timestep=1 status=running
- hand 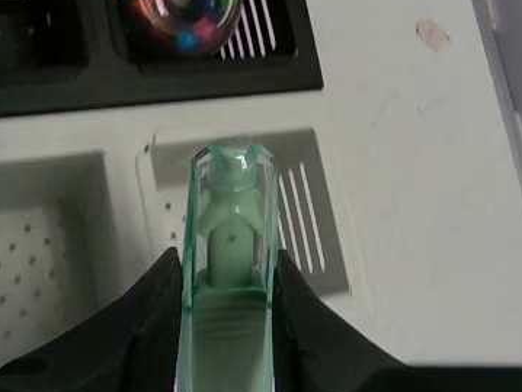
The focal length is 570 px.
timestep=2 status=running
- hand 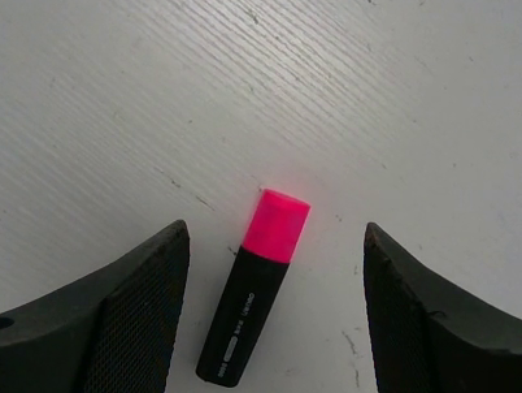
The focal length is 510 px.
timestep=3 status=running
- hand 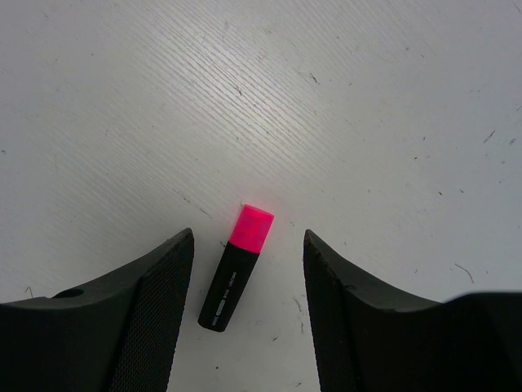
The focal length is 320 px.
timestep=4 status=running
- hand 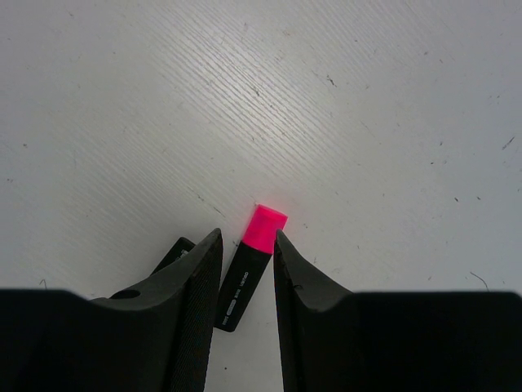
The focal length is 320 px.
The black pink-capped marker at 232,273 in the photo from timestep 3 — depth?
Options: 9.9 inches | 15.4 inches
9.9 inches
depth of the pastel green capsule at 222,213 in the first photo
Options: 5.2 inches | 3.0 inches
5.2 inches
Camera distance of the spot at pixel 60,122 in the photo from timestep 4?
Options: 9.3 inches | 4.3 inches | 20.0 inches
9.3 inches
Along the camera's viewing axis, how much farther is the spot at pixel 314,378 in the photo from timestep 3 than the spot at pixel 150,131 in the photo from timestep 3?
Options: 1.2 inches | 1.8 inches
1.8 inches
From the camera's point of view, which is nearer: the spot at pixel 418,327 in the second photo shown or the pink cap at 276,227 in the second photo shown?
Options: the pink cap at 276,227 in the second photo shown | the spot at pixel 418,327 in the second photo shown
the spot at pixel 418,327 in the second photo shown
